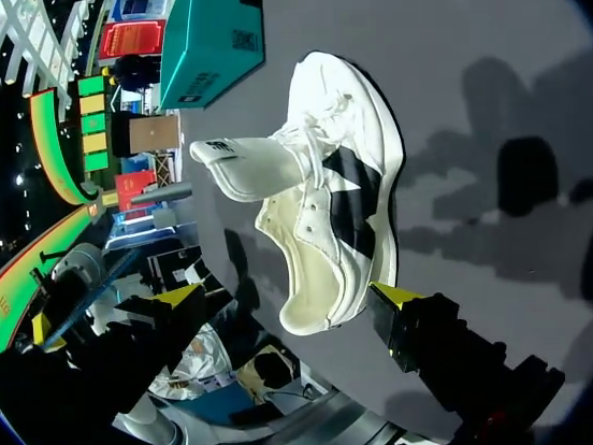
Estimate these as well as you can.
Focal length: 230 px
1. Need depth of the point at (463, 228) from the camera. Report lengths in millimeters. Leave out the unit.
165
2. How far away from the viewer does the point at (320, 237) sit? Report lengths in millimeters. Leave out the unit.
170
3. If I'm looking through this camera, how far away is the point at (241, 280)? Report lengths in millimeters. Leave out the unit.
624
4. Which is at a greater distance from the camera, the point at (417, 300) or the point at (425, 249)?
point at (425, 249)
5. From this vantage point, how far off is the point at (121, 227)? Report lengths in millimeters. Leave out the unit.
5328
6. What is the distance between the camera and the point at (216, 98)? Report lengths in millimeters. Leave out the unit.
506
